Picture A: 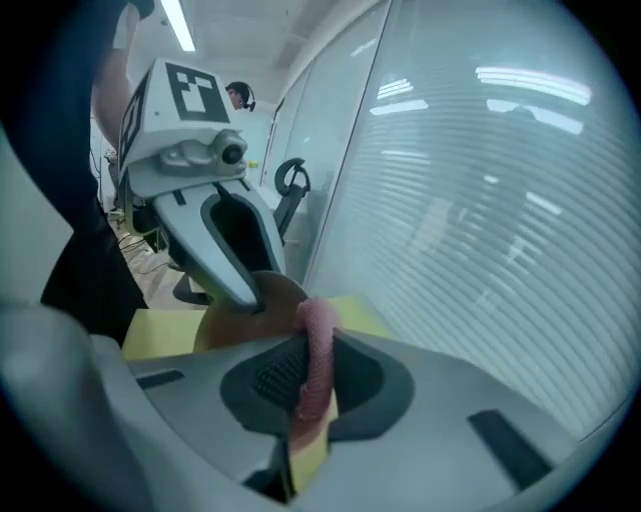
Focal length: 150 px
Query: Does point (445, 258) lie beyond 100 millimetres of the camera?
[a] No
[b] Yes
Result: b
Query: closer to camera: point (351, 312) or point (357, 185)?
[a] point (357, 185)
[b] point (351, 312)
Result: b
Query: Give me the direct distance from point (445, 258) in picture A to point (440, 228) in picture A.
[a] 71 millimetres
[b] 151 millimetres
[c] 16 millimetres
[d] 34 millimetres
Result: a
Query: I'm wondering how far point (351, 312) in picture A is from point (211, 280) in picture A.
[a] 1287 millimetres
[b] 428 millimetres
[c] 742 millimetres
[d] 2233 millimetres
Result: b
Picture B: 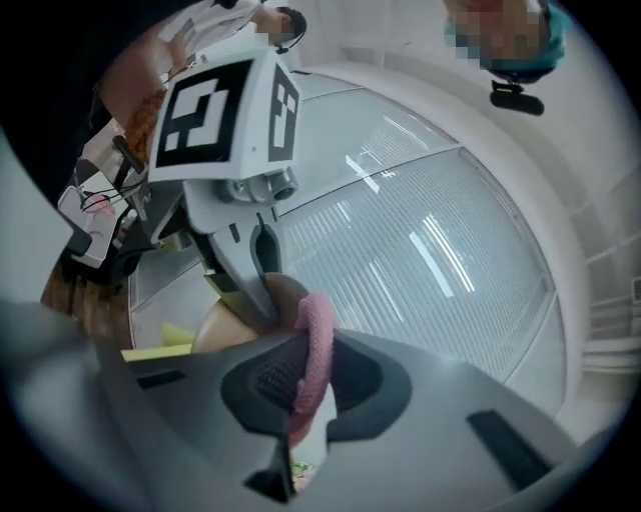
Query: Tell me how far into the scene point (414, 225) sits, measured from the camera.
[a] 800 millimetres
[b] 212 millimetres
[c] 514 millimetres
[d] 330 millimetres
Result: c
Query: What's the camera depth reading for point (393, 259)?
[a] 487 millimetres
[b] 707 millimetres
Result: a
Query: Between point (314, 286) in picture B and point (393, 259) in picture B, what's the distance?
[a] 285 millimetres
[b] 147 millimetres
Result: a
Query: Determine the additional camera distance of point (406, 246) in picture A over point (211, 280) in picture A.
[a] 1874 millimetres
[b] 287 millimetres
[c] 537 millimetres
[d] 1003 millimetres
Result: b
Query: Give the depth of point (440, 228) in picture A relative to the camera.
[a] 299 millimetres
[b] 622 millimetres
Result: a
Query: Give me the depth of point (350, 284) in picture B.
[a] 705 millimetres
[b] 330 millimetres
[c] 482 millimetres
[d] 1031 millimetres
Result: c
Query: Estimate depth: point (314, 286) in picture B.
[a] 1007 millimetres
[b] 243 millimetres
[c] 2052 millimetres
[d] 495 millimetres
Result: d
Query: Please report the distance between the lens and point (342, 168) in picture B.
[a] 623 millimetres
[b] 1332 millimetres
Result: a
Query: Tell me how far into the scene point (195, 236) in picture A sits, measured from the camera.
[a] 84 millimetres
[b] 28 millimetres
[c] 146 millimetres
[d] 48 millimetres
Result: a
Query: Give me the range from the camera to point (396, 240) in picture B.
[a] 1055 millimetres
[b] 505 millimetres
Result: b
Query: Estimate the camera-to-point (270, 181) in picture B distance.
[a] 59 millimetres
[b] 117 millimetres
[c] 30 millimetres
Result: b
